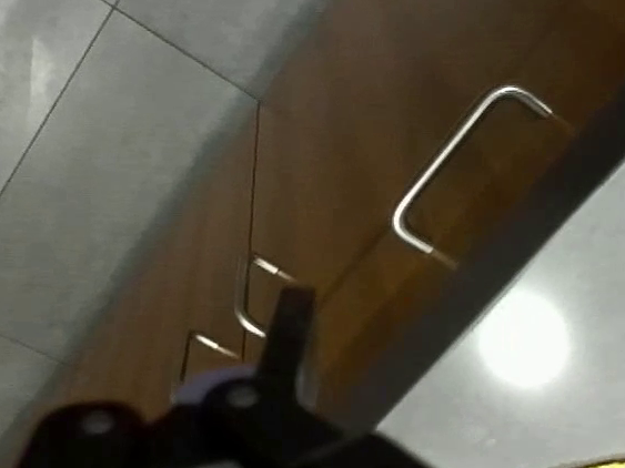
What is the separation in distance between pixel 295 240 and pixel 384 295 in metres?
0.23

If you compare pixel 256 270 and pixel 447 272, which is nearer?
pixel 447 272

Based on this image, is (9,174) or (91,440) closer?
(91,440)

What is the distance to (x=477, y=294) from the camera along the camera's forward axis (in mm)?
342

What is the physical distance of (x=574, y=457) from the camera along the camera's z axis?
37.7 centimetres

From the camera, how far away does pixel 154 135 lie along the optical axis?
1.26 meters

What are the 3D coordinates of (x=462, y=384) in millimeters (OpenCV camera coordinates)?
(66, 66, 352)

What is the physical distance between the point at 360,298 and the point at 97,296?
39.14 inches

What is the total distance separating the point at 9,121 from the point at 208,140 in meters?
0.29

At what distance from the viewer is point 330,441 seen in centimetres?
9.9

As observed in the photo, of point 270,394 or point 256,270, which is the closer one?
point 270,394

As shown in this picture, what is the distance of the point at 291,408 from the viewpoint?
0.370ft

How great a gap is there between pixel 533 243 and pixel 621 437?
0.383 ft

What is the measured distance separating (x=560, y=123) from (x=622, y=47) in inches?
1.75

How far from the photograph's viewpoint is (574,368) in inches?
13.82

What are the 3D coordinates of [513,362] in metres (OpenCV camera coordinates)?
(0.087, 0.056, 0.347)

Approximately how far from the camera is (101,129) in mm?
1260

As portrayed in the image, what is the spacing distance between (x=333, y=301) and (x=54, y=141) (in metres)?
0.87

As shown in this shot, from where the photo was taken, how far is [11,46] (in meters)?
1.21

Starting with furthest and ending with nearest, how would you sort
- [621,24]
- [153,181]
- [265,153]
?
1. [153,181]
2. [265,153]
3. [621,24]

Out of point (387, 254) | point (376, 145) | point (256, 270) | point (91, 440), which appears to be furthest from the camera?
point (256, 270)

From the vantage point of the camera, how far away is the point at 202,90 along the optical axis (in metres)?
1.23

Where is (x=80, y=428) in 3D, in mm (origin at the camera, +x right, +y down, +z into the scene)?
(-29, 25, 106)
